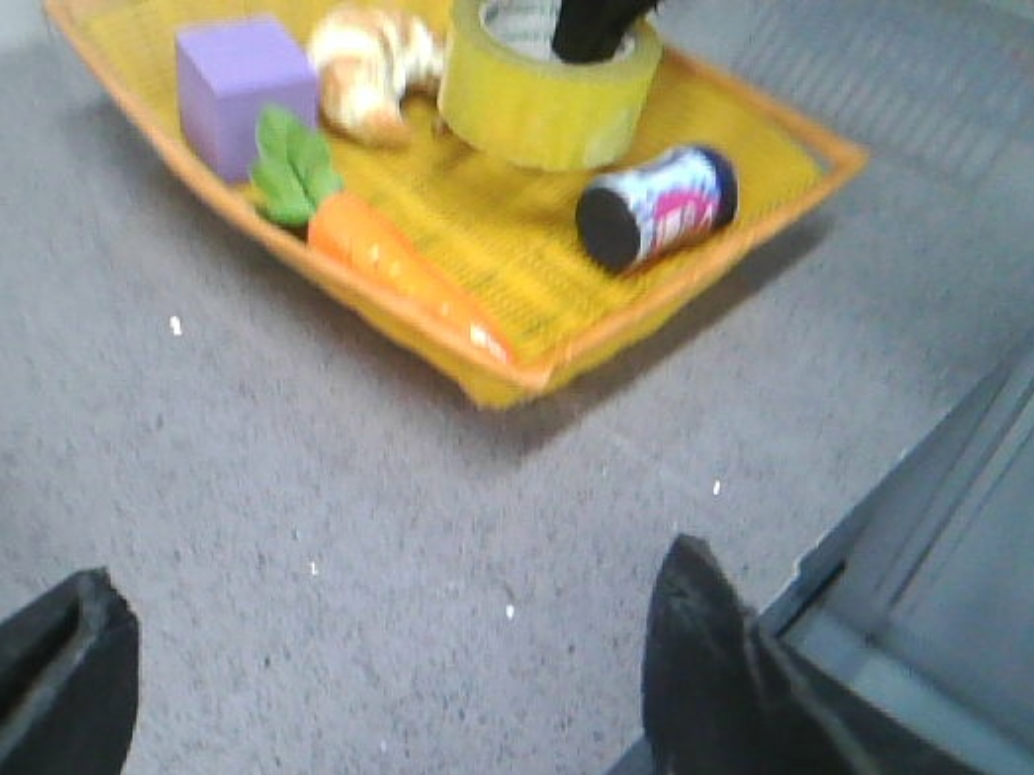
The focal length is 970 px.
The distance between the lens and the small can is 49.9 cm.
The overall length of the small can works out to 8.8 cm.
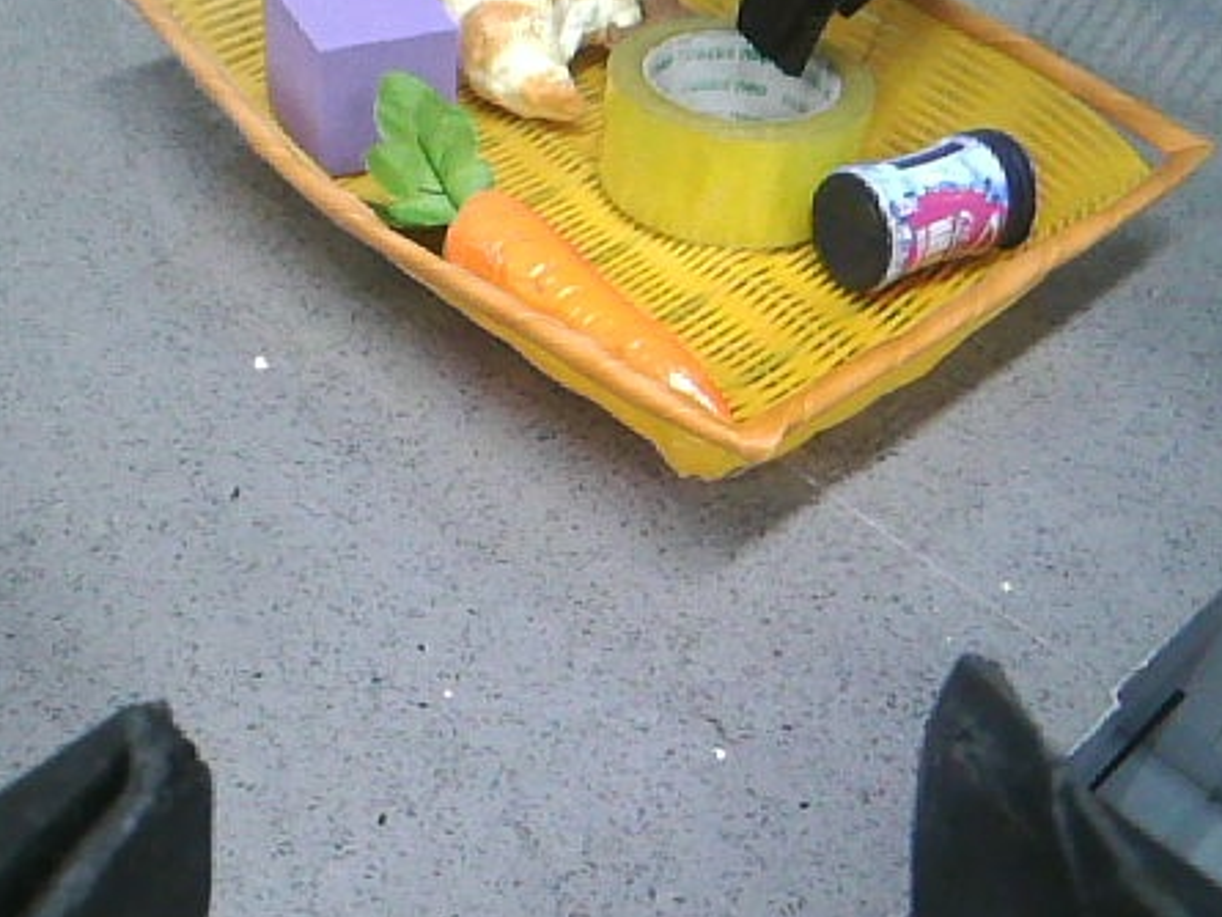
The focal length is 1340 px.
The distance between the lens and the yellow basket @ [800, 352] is 50.3 cm.
